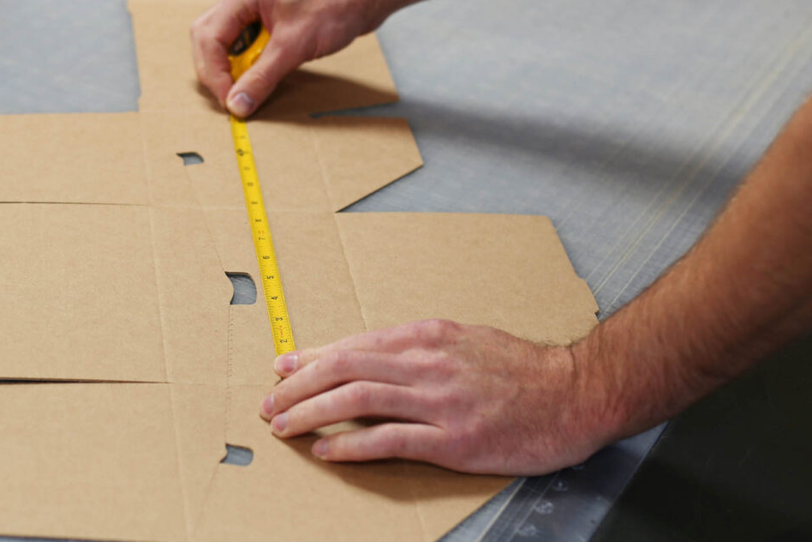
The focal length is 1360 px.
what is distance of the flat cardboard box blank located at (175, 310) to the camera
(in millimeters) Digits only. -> 726
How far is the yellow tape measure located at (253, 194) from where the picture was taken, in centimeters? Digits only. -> 81.4
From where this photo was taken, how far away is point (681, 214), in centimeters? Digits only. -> 83.9
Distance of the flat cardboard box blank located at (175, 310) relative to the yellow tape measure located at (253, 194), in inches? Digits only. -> 4.6
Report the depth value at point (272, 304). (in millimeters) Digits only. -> 740
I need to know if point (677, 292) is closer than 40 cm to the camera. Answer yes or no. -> no
